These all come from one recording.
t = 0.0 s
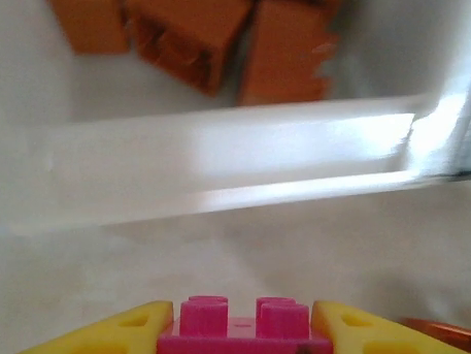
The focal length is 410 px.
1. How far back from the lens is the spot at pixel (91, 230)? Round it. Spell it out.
Thirteen centimetres
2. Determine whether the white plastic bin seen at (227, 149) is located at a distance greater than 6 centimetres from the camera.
Yes
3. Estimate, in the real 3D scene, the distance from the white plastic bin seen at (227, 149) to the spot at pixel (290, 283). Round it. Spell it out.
Six centimetres
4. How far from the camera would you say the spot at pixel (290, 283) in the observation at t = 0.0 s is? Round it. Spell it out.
Thirteen centimetres
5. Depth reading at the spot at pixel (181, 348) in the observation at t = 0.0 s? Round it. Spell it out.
Eight centimetres
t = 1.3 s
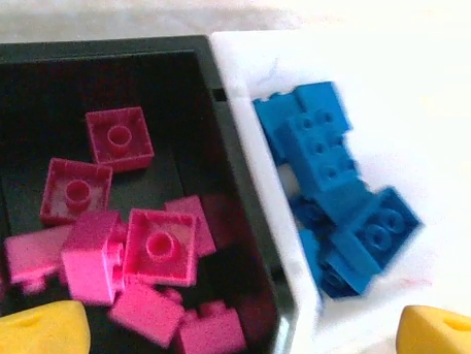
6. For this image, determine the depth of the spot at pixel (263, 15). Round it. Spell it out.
Thirty-three centimetres
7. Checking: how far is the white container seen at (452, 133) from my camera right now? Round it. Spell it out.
Thirty-seven centimetres
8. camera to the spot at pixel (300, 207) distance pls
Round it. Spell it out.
Twenty-seven centimetres
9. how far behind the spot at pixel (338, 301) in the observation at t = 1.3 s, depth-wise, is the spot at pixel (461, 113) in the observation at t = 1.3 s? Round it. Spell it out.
Thirteen centimetres
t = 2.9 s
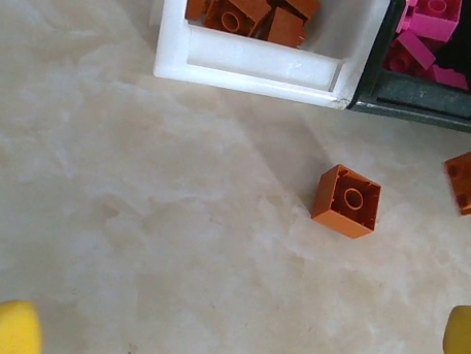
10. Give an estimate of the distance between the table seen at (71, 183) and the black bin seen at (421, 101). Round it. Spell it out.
Twenty-two centimetres
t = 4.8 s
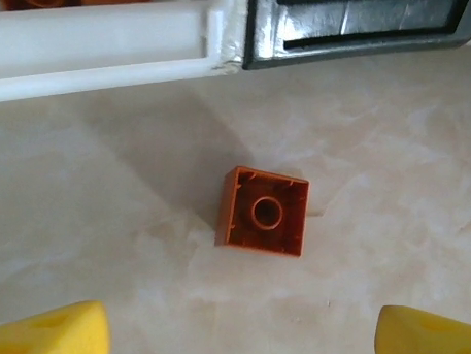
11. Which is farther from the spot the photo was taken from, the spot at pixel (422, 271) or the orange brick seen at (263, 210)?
The spot at pixel (422, 271)
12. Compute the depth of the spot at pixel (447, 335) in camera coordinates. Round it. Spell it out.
Seven centimetres
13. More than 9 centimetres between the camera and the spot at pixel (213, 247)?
Yes
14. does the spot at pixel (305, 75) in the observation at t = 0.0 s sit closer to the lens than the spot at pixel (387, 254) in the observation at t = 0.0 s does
Yes
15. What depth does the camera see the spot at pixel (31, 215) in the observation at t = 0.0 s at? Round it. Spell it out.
Ten centimetres
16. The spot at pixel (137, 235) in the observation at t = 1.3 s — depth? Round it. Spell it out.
Nineteen centimetres
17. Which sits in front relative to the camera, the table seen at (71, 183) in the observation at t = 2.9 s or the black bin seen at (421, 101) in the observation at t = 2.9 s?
The table
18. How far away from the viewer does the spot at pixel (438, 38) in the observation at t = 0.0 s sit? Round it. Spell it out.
Ten centimetres
